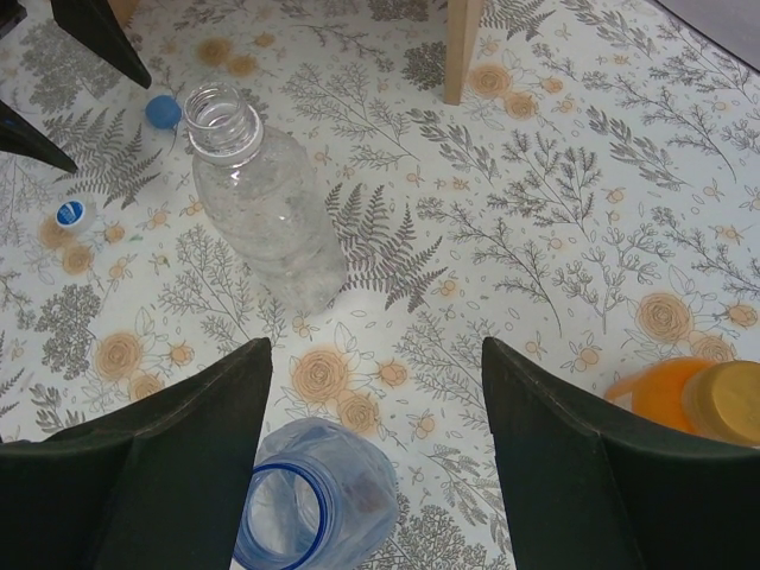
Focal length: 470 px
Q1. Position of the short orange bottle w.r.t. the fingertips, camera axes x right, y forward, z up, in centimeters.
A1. [15.9, 8.0, -3.4]

